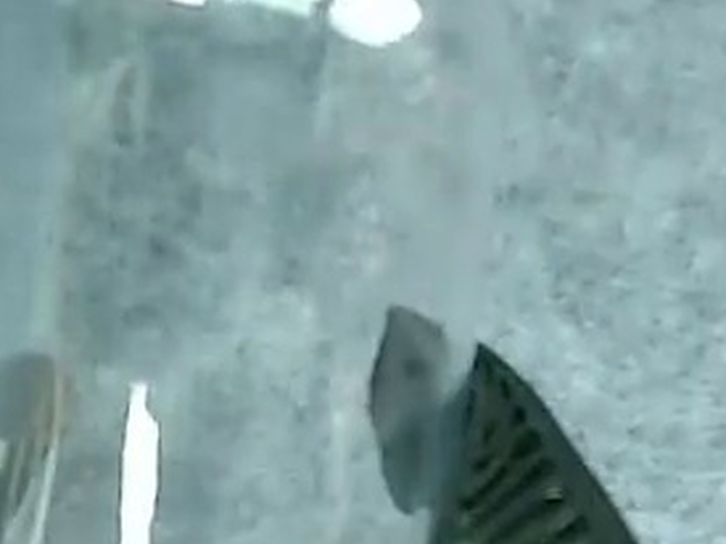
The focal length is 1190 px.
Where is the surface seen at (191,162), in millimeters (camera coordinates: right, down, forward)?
(-16, -10, 110)

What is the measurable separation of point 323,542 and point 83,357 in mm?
32

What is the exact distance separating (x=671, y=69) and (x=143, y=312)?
2.53 inches

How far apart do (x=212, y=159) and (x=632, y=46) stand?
5.0cm

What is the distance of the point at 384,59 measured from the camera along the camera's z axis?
11.4 centimetres

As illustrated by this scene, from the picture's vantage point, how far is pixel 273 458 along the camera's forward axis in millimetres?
122

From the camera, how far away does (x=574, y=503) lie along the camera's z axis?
10.0 cm

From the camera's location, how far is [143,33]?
0.349 ft

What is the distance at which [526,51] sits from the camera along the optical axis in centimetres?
12.7

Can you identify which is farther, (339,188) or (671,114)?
(671,114)

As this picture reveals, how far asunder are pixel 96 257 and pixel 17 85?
0.018 m

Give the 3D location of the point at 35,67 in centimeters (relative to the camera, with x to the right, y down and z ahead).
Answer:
(-3.1, -1.9, 10.9)

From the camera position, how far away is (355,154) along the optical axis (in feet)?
0.377

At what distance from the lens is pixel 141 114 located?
4.27 inches

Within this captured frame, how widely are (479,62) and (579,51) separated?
0.012 m

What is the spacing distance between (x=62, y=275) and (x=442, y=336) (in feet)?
0.133

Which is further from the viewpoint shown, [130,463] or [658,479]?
[658,479]

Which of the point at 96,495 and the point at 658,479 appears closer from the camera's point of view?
the point at 96,495

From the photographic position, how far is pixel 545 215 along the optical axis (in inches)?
5.29

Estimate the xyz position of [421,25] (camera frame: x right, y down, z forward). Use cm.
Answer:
(0.6, -2.4, 11.5)

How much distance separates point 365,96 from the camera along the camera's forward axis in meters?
0.114
